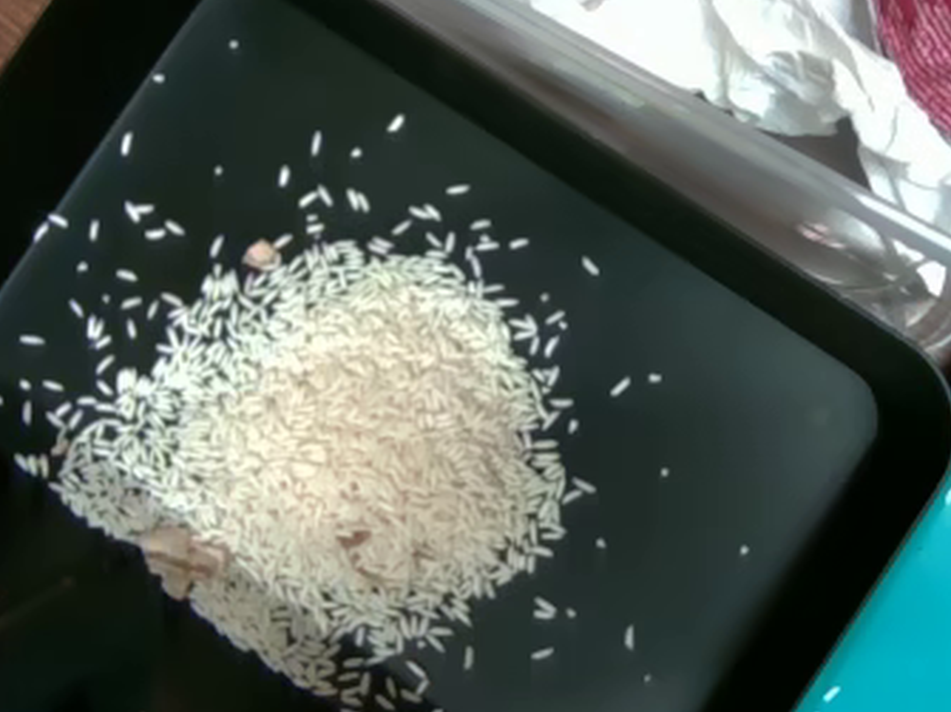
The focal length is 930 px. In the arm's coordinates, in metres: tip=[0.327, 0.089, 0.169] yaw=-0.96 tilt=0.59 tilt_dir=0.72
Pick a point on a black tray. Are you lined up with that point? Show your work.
Black tray: pixel (784, 424)
Going straight down, the gripper lands at: (641, 459)
Error right in the picture ≈ 0.041 m
Error up in the picture ≈ 0.010 m
Picture right, in the arm's axes = (cos(yaw), sin(yaw)) = (cos(-0.96), sin(-0.96)) = (0.574, -0.819)
Picture up, in the arm's axes = (-sin(yaw), cos(yaw)) = (0.819, 0.574)
Move = error right × picture right + error up × picture up = 0.041 × (0.574, -0.819) + 0.010 × (0.819, 0.574) = (0.032, -0.028) m
Goal = tip + move = (0.327, 0.089) + (0.032, -0.028) = (0.359, 0.061) m
Distance to move = √(0.032² + (-0.028)²) = 0.043 m
Lined up (within 0.02 m)? 0.043 ≥ 0.02, so no
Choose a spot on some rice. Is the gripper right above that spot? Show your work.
Rice: pixel (330, 438)
Going straight down, the gripper lands at: (641, 459)
Error right in the picture ≈ -0.092 m
Error up in the picture ≈ 0.005 m
Picture right, in the arm's axes = (cos(yaw), sin(yaw)) = (cos(-0.96), sin(-0.96)) = (0.574, -0.819)
Picture up, in the arm's axes = (-sin(yaw), cos(yaw)) = (0.819, 0.574)
Move = error right × picture right + error up × picture up = -0.092 × (0.574, -0.819) + 0.005 × (0.819, 0.574) = (-0.049, 0.078) m
Goal = tip + move = (0.327, 0.089) + (-0.049, 0.078) = (0.278, 0.167) m
Distance to move = √((-0.049)² + 0.078²) = 0.092 m
Lined up (within 0.02 m)? 0.092 ≥ 0.02, so no
